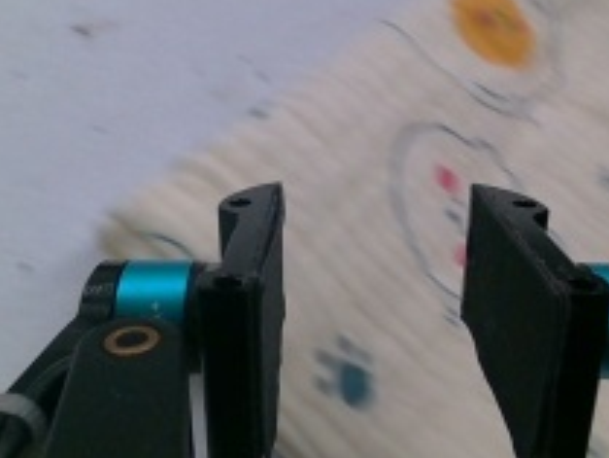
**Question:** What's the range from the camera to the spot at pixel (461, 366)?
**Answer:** In this image, the depth of the spot at pixel (461, 366) is roughly 15.5 cm.

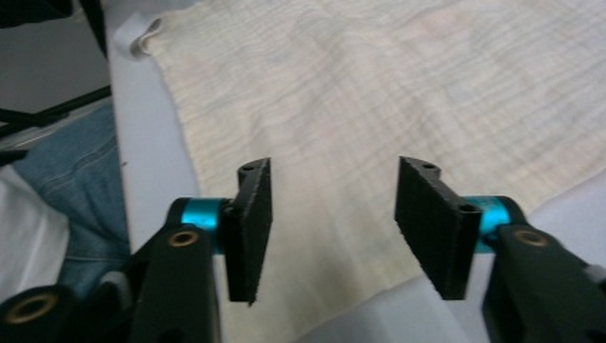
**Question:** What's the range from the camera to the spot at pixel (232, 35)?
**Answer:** In this image, the depth of the spot at pixel (232, 35) is roughly 25.0 cm.

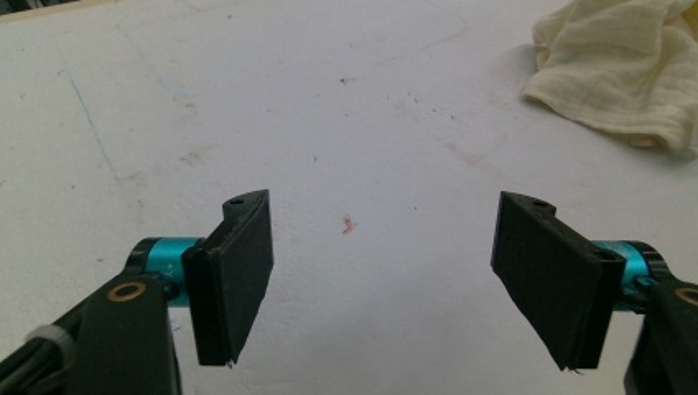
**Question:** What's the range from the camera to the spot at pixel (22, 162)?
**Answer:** In this image, the depth of the spot at pixel (22, 162) is roughly 21.3 cm.

